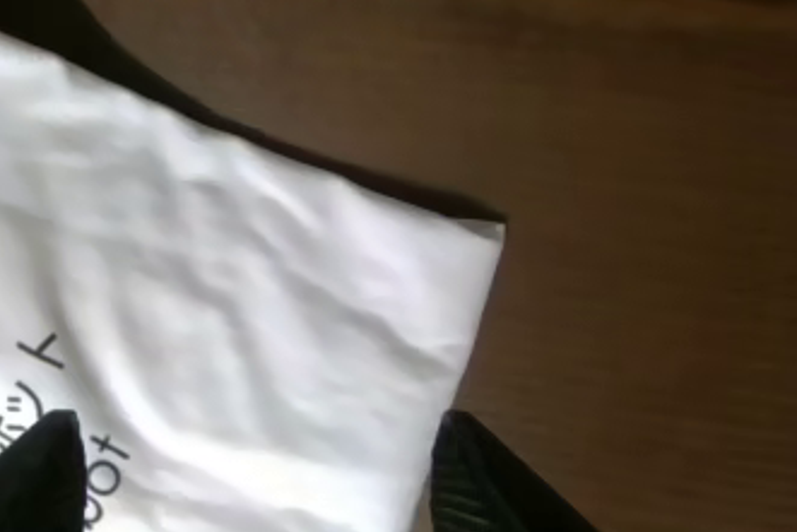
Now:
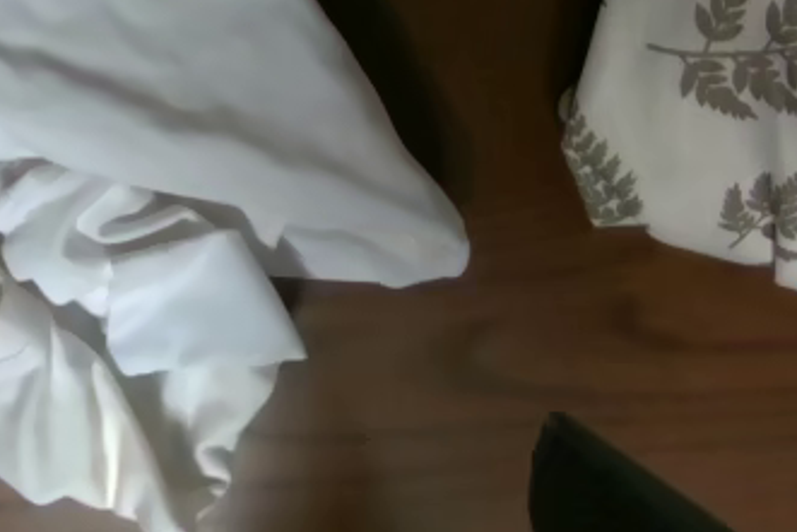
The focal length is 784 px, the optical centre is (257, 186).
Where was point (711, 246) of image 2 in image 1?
out of view
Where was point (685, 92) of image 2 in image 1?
out of view
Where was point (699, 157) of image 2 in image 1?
out of view
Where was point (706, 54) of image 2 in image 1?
out of view
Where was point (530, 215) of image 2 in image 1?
out of view
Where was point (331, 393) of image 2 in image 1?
out of view
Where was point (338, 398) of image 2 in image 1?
out of view
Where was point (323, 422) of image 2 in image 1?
out of view
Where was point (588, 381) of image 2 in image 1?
out of view
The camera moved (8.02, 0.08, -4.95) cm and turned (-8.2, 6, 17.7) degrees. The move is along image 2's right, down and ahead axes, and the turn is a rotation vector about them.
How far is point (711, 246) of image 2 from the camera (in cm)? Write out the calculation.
Same point in image 1: out of view, so can't triangulate
Estimated depth: about 29.4 cm
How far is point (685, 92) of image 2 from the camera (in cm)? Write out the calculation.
Same point in image 1: out of view, so can't triangulate
Estimated depth: about 25.1 cm
